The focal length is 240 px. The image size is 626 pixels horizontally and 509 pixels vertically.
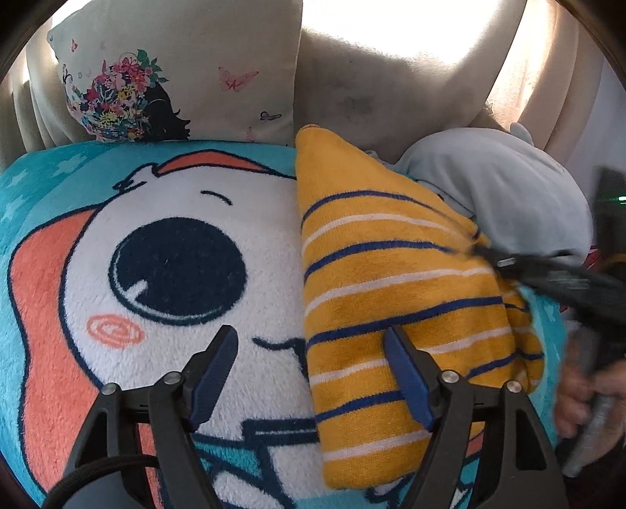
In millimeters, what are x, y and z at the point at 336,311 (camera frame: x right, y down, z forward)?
(12, 23, 113)

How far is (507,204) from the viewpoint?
0.232 m

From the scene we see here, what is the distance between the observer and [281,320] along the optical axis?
0.153 metres

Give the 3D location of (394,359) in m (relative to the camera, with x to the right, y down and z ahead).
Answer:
(0.036, 0.040, 0.092)

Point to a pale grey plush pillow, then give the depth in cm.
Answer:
[500, 199], 23.6 cm

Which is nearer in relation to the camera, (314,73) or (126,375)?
(126,375)

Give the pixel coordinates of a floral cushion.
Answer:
(168, 78)

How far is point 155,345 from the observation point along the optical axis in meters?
0.117

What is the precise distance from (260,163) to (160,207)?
4.92 inches

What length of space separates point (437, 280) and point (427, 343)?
3.5cm

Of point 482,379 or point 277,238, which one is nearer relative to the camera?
point 482,379

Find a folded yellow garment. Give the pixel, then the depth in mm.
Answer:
[395,297], 109 mm

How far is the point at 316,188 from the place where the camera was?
0.157m

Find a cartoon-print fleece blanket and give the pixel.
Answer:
(168, 258)

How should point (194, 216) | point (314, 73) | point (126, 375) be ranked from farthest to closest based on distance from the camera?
point (314, 73), point (194, 216), point (126, 375)

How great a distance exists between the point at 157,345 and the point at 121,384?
0.120 feet

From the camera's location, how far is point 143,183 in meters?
0.194

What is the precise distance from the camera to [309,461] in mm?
101

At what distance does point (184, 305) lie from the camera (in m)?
0.138

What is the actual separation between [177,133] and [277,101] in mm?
126

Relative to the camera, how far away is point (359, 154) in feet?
0.650
